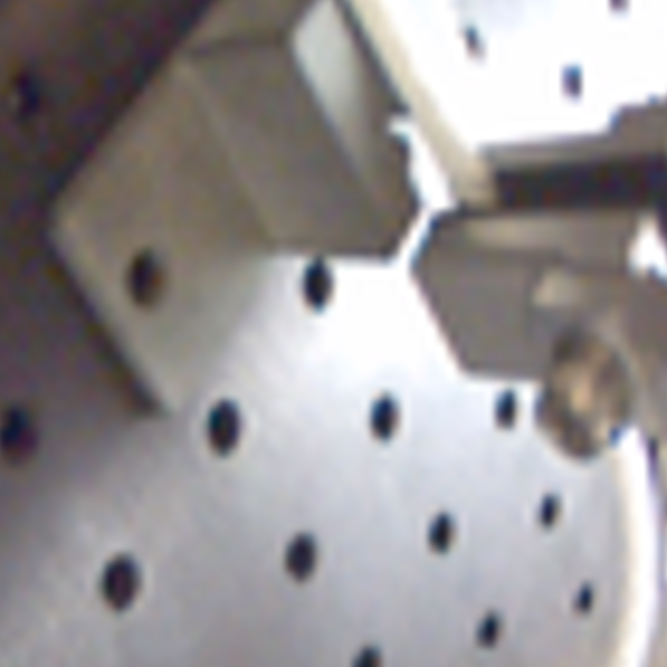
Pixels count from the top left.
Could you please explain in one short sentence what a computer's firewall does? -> A firewall monitors network traffic and blocks connections that its rules don't allow.
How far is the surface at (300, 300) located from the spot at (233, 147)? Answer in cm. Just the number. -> 2.6
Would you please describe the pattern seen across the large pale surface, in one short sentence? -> It has dark round dots, which look like holes, spaced out in rows.
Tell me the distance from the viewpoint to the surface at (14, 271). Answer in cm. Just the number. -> 13.1
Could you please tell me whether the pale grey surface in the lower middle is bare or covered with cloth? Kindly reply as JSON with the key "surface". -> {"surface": "bare"}
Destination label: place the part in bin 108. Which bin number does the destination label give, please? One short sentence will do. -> The label says the part should go in bin 108.
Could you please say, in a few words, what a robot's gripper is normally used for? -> Grasping and holding objects
